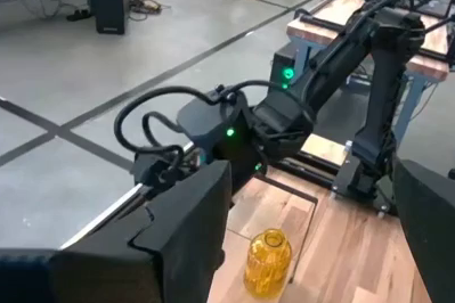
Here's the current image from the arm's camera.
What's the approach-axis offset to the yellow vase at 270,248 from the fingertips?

approx. 311 mm

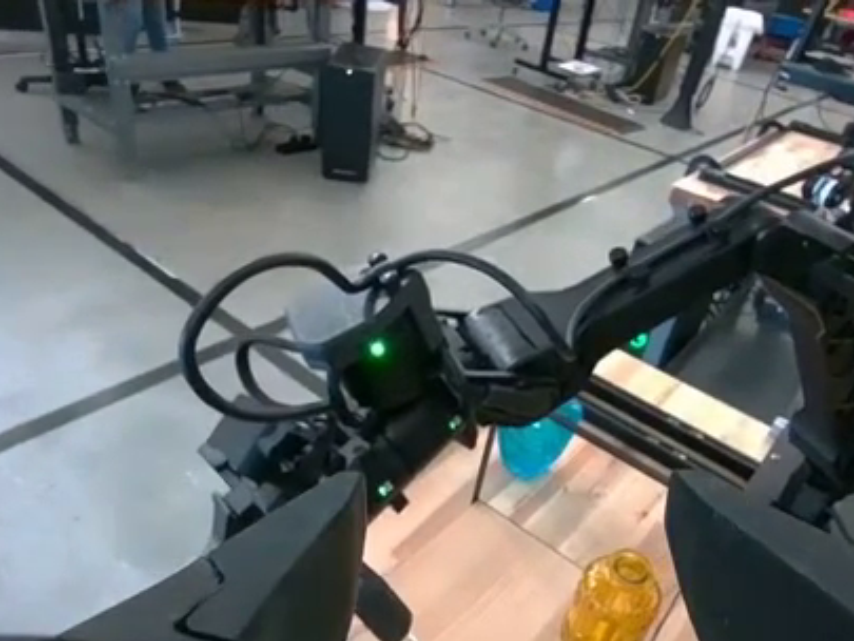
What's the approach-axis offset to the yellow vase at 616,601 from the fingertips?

approx. 315 mm

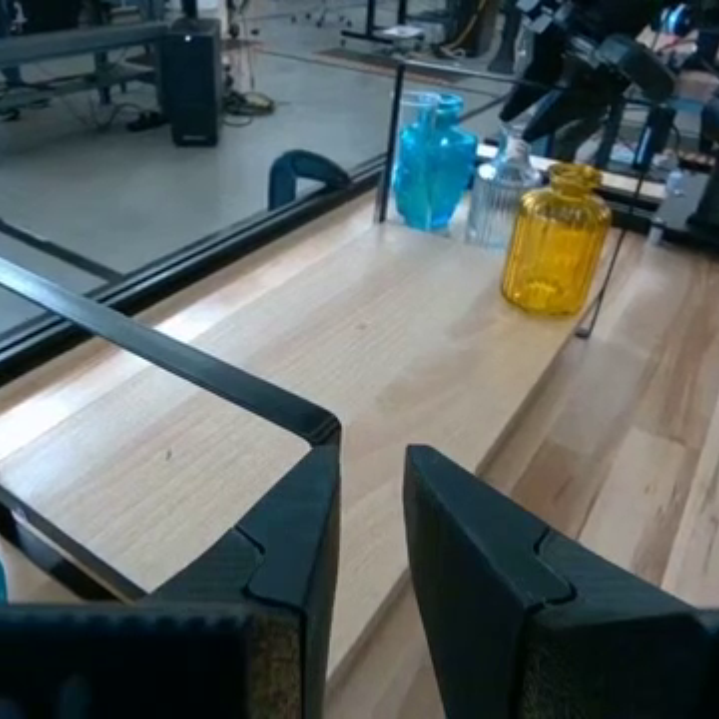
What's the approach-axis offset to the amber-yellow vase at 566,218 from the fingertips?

approx. 344 mm

